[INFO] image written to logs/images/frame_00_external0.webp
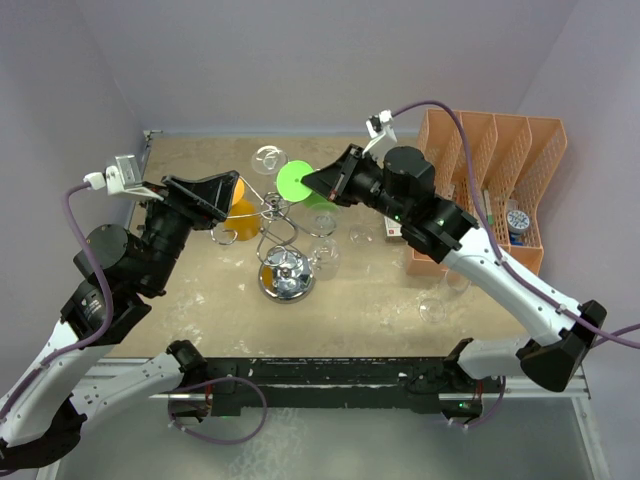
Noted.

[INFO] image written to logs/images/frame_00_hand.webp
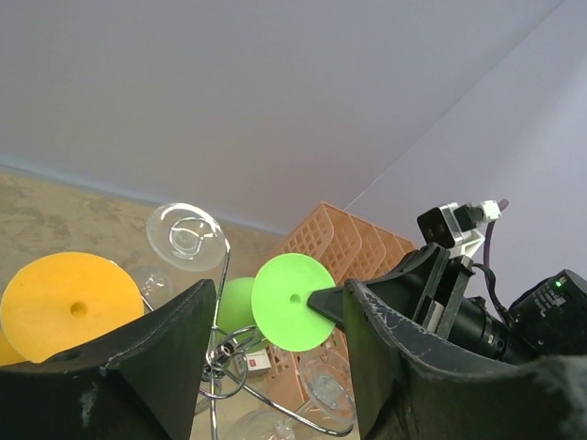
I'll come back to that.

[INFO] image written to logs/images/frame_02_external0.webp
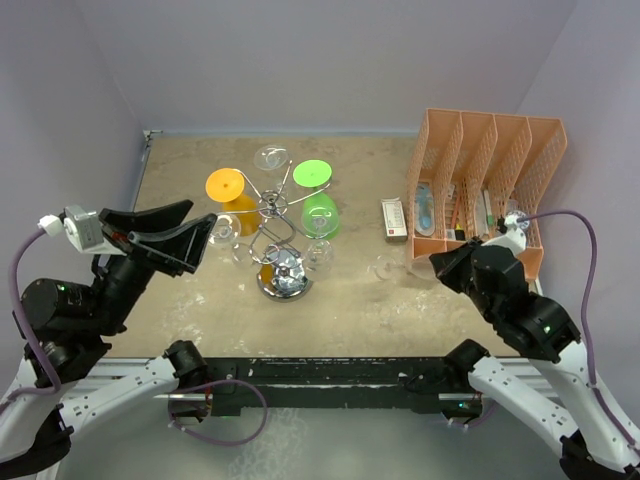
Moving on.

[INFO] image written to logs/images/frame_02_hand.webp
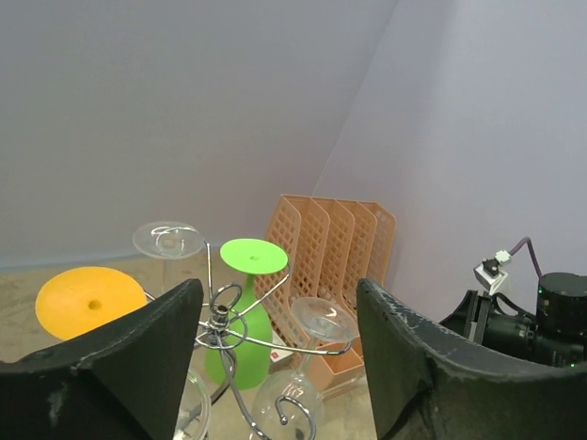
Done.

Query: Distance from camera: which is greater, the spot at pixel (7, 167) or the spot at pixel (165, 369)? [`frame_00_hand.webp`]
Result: The spot at pixel (7, 167).
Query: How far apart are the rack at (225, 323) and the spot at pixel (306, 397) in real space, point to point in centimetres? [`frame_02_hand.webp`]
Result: Around 13.5cm.
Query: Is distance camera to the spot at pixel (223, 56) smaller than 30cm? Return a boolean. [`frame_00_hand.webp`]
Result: False
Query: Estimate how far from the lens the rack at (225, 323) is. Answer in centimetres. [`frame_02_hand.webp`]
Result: Around 32.1cm.
